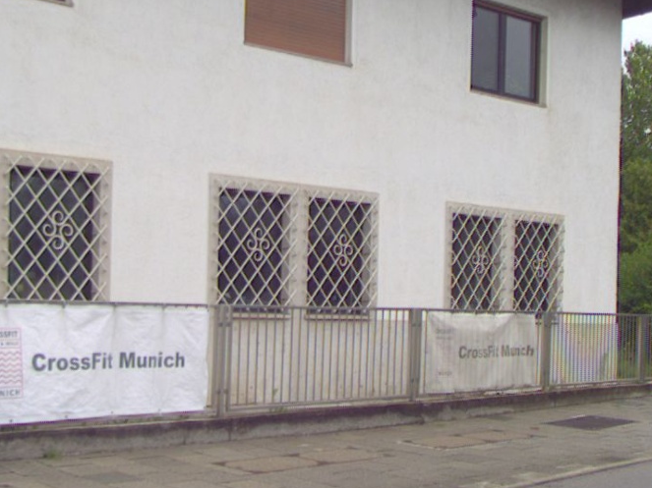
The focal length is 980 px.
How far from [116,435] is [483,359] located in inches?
209

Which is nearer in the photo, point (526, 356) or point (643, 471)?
point (643, 471)

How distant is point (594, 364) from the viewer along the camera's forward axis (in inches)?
653

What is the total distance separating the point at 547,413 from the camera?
11.9 meters

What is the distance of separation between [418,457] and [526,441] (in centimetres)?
163

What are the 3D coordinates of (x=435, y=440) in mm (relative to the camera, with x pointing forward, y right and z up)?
(9287, 1019, -1790)

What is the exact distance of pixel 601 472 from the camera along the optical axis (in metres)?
7.90

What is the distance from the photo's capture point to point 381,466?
769cm

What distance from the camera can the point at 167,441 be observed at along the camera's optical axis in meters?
8.19

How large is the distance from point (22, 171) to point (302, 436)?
13.2ft

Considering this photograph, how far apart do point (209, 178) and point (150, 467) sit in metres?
5.18

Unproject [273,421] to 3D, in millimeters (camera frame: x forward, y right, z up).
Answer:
(9127, -498, -1615)

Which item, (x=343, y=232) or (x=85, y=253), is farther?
(x=343, y=232)

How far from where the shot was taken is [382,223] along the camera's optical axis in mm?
13579

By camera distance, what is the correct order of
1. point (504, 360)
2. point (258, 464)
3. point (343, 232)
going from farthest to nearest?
point (343, 232) → point (504, 360) → point (258, 464)

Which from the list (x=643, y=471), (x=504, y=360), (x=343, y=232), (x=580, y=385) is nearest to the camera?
(x=643, y=471)

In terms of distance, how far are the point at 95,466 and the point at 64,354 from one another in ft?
3.18

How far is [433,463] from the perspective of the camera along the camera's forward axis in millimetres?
7894

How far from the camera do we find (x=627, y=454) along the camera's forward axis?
9.00 m

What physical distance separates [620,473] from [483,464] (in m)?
1.04

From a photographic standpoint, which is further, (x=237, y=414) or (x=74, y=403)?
(x=237, y=414)

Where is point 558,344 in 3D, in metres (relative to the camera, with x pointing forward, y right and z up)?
(15.97, 3.65, -1.56)

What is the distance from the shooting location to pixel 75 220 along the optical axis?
1039cm
